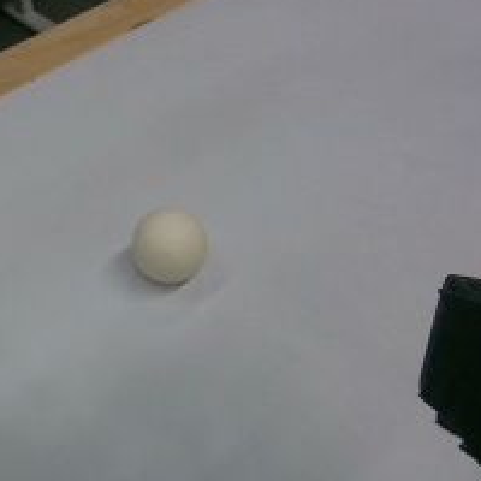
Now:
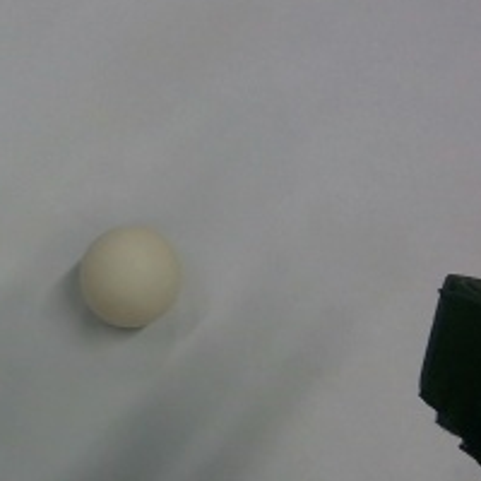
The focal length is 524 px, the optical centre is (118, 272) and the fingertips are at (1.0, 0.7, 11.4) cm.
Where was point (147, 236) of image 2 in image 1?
[183, 216]
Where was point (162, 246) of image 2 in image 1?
[194, 224]
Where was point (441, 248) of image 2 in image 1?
[431, 256]
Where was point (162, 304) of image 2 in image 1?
[193, 262]
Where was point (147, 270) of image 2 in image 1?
[183, 237]
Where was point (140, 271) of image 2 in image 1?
[177, 237]
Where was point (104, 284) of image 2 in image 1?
[148, 244]
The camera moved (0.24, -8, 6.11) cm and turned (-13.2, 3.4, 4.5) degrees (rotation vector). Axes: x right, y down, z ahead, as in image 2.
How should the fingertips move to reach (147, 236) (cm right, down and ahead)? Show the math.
In image 1: (183, 216)
Lens distortion: small
With the camera's turn undone = (183, 216) rotated by (13.2, -3.4, -4.5) degrees = (144, 85)
Disparity in y = 85 − 236 = -151 px
Pixels from centre = 85 − 272 = -187 px
Depth = (focal length × move down − pixels from centre × move ahead) ÷ disparity = (524 × (-8) − (-187) × 6.11) ÷ (-151) = (-4192 − (-1142.57)) ÷ (-151) = -3049.43 ÷ (-151) = 20.2 cm
Right of the camera = (x − centre x) × depth ÷ focal length = (147 − 118) × 20.2 ÷ 524 = 1.1 cm
Down from the camera = (y − centre y) × depth ÷ focal length = (236 − 272) × 20.2 ÷ 524 = -1.4 cm
Offset = (right, down, depth) − fingertips = (1.1, -1.4, 20.2) − (1.0, 0.7, 11.4) = (0.1, -2.1, 8.8) cm
Between the fingers? no
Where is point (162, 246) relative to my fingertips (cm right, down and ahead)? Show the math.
In image 1: (194, 224)
Lens distortion: small
With the camera's turn undone = (194, 224) rotated by (13.2, -3.4, -4.5) degrees = (156, 93)
Disparity in y = 93 − 246 = -153 px
Pixels from centre = 93 − 272 = -179 px
Depth = (focal length × move down − pixels from centre × move ahead) ÷ disparity = (524 × (-8) − (-179) × 6.11) ÷ (-153) = (-4192 − (-1093.69)) ÷ (-153) = -3098.31 ÷ (-153) = 20.3 cm
Right of the camera = (x − centre x) × depth ÷ focal length = (162 − 118) × 20.3 ÷ 524 = 1.7 cm
Down from the camera = (y − centre y) × depth ÷ focal length = (246 − 272) × 20.3 ÷ 524 = -1.0 cm
Offset = (right, down, depth) − fingertips = (1.7, -1.0, 20.3) − (1.0, 0.7, 11.4) = (0.7, -1.7, 8.9) cm
Between the fingers? no
